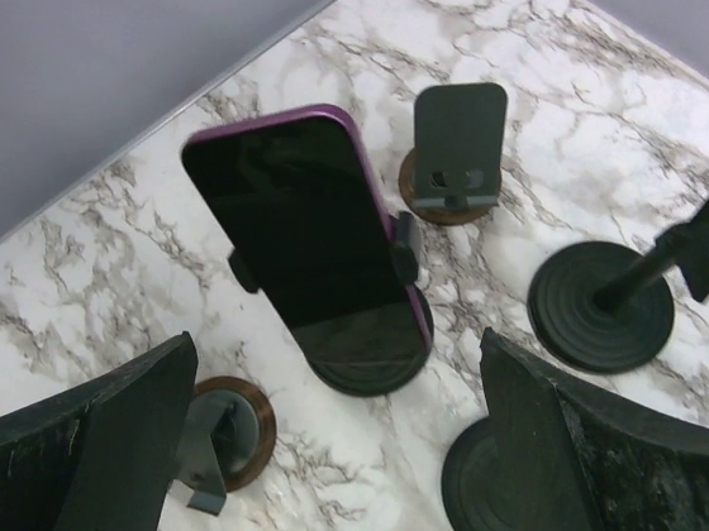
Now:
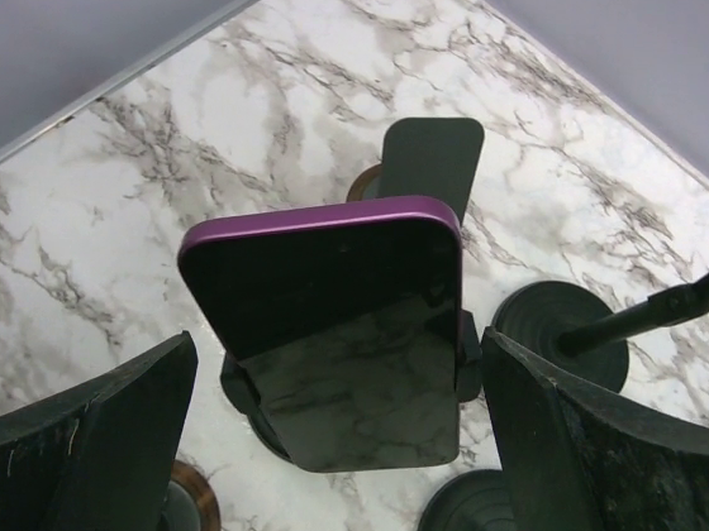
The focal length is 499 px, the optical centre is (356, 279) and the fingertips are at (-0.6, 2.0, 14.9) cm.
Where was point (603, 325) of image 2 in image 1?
[628, 275]
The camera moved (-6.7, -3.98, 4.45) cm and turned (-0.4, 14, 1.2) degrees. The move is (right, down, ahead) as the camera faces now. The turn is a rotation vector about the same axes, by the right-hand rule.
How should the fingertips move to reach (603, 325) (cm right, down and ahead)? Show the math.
In image 1: (628, 275)
Lens distortion: small
With the camera's turn undone = (628, 275) rotated by (0.4, -14, -1.2) degrees = (486, 268)
Shift in x = 486 - 603 = -117 px
Pixels from centre = 486 - 356 = 130 px
Depth = (focal length · move right - pixels from centre · move ahead) / shift = (499 · (-6.7) - 130 · 4.45) / (-117) = (-3343.3 - 578.5) / (-117) = -3921.8 / (-117) = 33.5 cm
Right of the camera = (x - centre x) · depth / focal length = (603 - 356) · 33.5 / 499 = 16.6 cm
Down from the camera = (y - centre y) · depth / focal length = (325 - 279) · 33.5 / 499 = 3.1 cm
Offset = (right, down, depth) - fingertips = (16.6, 3.1, 33.5) - (-0.6, 2.0, 14.9) = (17.2, 1.1, 18.6) cm
Between the fingers? no
